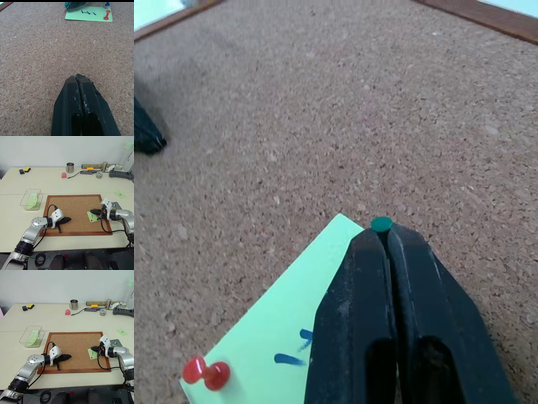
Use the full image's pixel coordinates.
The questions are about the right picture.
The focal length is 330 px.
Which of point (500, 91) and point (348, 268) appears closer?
point (348, 268)

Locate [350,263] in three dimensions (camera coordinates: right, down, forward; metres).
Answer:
(0.003, 0.014, 0.077)

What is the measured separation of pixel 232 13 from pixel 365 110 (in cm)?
17.7

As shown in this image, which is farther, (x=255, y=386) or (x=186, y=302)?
(x=186, y=302)

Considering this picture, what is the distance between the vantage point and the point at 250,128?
172mm

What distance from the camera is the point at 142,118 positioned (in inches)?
6.95

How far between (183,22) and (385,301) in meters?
0.30

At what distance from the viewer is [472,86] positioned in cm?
15.5

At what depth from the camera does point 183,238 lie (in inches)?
5.44

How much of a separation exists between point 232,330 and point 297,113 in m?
0.11

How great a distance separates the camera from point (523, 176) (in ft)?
0.39

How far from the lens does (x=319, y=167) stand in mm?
145

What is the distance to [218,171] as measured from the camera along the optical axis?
0.16 meters

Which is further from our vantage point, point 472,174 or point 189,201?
point 189,201

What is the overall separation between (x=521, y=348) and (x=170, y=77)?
0.24 metres

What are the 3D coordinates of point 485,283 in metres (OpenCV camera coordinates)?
(0.047, 0.026, 0.101)

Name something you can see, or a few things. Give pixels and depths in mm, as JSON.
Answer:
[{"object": "green pushpin", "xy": [381, 225], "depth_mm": 96}, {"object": "red pushpin", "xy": [207, 372], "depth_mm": 99}]

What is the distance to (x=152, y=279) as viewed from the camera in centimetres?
12.9
